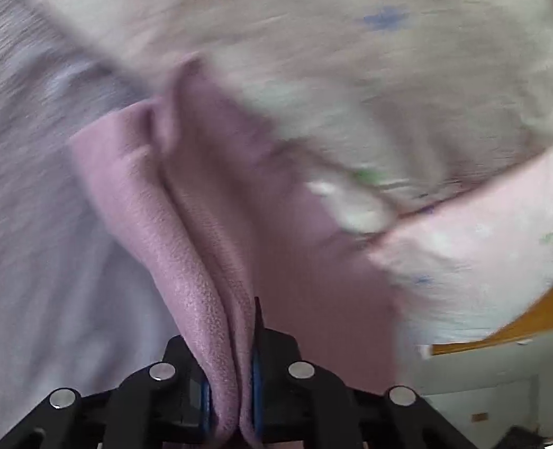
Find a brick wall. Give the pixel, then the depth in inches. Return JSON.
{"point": null, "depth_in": null}

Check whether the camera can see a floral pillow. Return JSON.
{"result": true}

